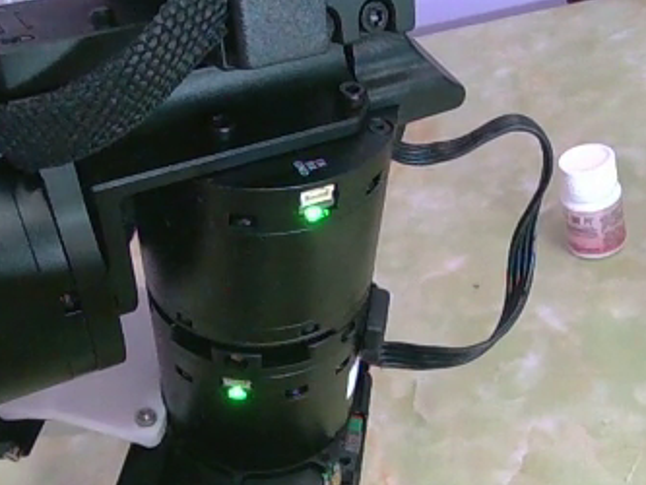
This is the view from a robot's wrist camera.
How far from the camera would you say the spot at column 627, row 103 is? -> roughly 19.2 in
How far from the camera would you say the spot at column 97, row 321 is? -> roughly 5.4 in
How far from the camera would you say the spot at column 493, row 82 is? -> roughly 22.5 in
How far from the camera would you say the spot at column 330, row 441 is? -> roughly 7.9 in
How far from the camera would you say the spot at column 196, row 466 is? -> roughly 7.8 in
How far from the camera would you say the spot at column 365, row 297 is? -> roughly 6.9 in
From the camera, how far is the spot at column 97, row 297? -> roughly 5.3 in
What distance separates the spot at column 330, row 441 from the spot at column 493, row 82? -> roughly 16.8 in
